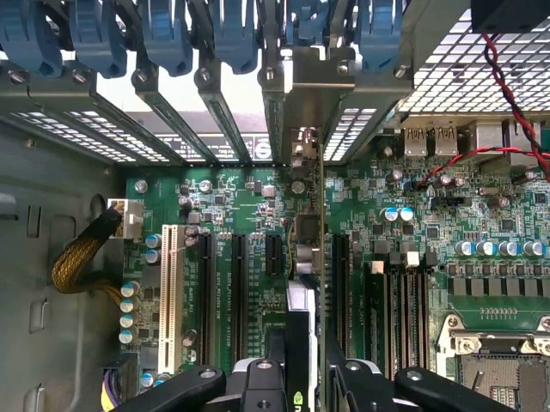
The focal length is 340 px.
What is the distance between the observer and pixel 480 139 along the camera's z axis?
18.4cm

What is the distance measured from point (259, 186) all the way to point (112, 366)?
134 millimetres

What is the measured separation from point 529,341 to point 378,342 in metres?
0.089

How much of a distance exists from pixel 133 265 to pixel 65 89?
0.424ft

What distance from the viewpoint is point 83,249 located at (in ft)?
0.484

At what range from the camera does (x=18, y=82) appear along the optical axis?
10.8cm

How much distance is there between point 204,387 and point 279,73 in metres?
0.095

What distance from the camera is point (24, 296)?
0.143 m

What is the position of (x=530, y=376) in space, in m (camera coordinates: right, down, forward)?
(0.151, 0.098, 0.197)

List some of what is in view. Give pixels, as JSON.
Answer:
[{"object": "braided cable", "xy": [82, 258]}, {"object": "gpu", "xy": [308, 249]}]

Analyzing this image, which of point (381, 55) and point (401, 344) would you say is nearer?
point (381, 55)

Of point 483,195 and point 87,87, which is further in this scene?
point 483,195

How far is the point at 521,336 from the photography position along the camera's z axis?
19.9cm

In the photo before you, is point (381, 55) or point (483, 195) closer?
point (381, 55)

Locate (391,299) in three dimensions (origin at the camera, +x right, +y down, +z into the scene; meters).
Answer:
(0.069, 0.053, 0.199)

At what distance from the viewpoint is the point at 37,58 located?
0.099 metres

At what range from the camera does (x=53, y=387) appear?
161 millimetres

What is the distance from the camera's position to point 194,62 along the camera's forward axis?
0.351 feet
